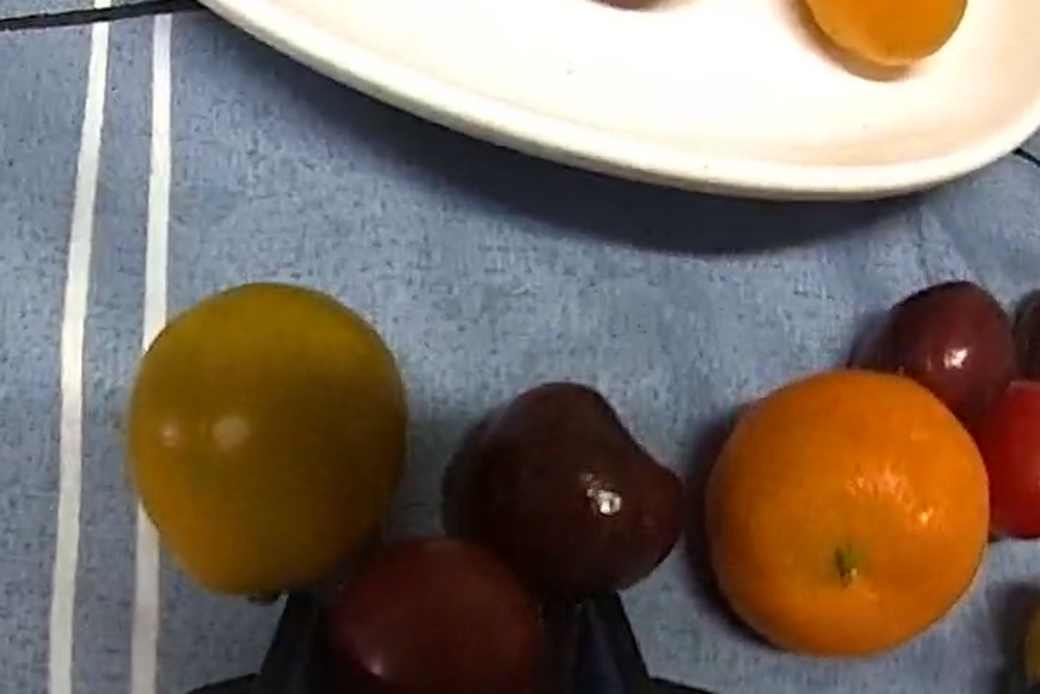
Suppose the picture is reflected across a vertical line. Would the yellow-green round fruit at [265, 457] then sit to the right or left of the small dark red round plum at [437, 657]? right
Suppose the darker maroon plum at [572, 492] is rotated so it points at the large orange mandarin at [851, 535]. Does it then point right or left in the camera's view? right
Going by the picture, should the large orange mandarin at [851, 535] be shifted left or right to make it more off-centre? right
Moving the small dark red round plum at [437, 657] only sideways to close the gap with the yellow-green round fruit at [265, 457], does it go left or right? left
